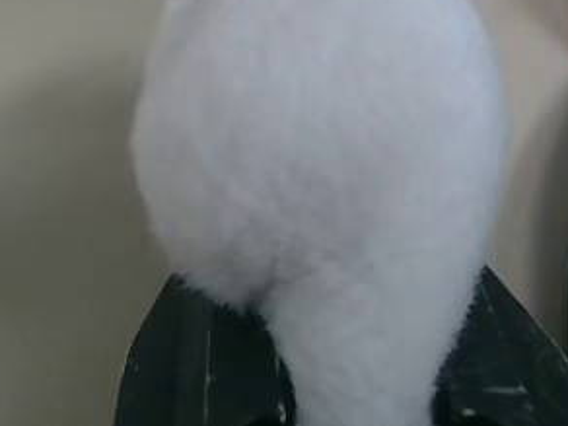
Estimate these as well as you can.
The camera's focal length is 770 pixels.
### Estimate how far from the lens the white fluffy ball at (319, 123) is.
2.4 inches

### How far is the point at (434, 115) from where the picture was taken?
2.4 inches

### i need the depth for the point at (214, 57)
2.4 inches

